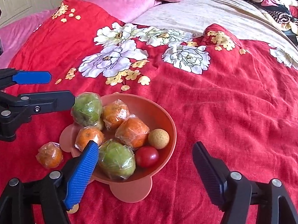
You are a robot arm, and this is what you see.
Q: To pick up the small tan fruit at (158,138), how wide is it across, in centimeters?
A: 2.6 cm
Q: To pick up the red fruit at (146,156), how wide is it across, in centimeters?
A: 2.8 cm
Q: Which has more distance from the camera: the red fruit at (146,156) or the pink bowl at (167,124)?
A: The pink bowl
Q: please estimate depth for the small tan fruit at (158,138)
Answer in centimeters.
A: 18.2 cm
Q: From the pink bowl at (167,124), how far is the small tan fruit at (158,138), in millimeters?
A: 27 mm
